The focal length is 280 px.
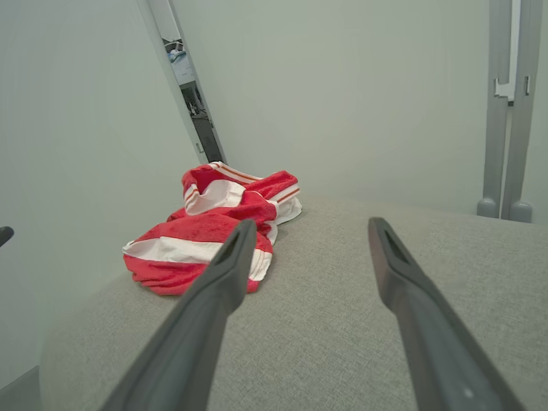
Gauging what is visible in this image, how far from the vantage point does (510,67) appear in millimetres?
486

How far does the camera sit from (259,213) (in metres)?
0.417

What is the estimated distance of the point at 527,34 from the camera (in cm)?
44.7

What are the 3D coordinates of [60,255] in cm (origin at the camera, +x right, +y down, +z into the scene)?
(-56.4, 13.3, 79.1)

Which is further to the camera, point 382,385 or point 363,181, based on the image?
point 363,181

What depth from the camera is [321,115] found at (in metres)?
0.839

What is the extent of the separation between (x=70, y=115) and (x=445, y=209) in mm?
1006

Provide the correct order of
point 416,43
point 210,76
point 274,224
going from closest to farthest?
1. point 274,224
2. point 416,43
3. point 210,76

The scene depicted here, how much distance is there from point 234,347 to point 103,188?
2.404 feet

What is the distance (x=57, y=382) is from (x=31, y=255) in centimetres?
55.2

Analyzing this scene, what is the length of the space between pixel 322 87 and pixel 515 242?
64.4cm

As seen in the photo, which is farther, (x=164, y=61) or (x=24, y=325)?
(x=164, y=61)

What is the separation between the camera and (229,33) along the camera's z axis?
94.6cm

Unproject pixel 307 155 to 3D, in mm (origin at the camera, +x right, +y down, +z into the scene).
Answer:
(118, -169, 950)

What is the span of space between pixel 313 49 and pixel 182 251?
2.141ft

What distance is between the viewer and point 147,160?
35.58 inches

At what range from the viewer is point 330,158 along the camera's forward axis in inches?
34.90

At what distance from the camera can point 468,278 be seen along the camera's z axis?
0.865ft

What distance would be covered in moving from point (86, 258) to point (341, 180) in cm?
78.0

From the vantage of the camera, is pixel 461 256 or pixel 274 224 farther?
pixel 274 224

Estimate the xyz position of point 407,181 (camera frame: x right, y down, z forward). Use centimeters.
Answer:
(36.6, -6.5, 73.9)

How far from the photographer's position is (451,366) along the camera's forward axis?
0.056m

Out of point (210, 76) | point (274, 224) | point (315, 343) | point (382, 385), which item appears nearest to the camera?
point (382, 385)
